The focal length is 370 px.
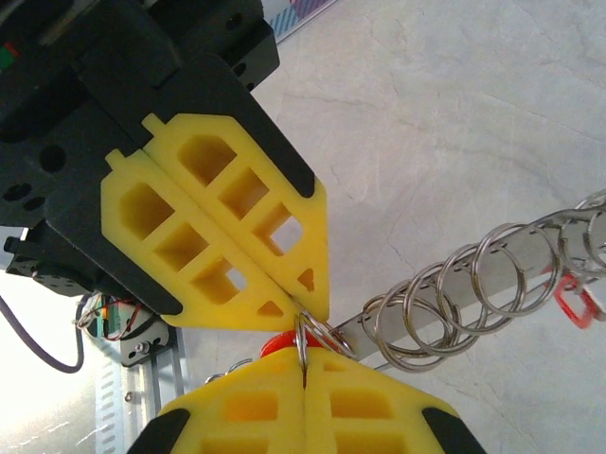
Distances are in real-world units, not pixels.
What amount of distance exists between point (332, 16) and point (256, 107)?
0.467 m

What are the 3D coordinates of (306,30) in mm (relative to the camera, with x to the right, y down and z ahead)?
(10, -261, 489)

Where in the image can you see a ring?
(303, 342)

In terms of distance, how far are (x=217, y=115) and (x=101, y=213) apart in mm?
33

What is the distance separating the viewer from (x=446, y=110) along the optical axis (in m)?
0.344

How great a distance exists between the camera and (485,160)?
30.8 centimetres

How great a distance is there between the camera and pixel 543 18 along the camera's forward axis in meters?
0.335

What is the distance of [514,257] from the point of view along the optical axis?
4.20 inches

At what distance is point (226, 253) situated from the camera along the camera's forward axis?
87mm

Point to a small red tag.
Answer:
(574,305)

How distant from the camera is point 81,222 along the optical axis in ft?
0.262

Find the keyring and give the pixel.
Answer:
(445, 320)

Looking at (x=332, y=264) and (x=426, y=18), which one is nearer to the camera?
(x=332, y=264)

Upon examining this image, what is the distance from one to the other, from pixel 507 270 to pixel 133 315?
1.297 ft

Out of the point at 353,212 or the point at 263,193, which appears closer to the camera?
the point at 263,193

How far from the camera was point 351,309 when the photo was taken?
311mm

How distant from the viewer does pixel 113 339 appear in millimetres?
413

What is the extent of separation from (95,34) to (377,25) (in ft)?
1.409

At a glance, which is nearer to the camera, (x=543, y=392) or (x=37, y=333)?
(x=543, y=392)

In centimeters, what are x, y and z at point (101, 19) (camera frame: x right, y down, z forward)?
(-4.0, -4.3, 7.5)
